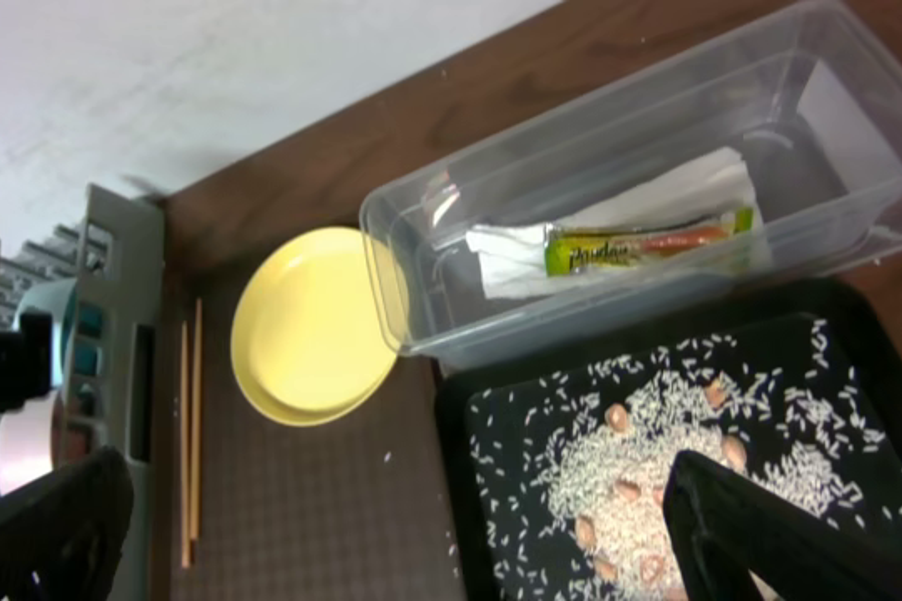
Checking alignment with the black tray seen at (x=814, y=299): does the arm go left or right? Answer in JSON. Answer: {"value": "right"}
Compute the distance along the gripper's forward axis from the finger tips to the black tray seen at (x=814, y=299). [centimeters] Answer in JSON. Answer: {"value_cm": 24.0}
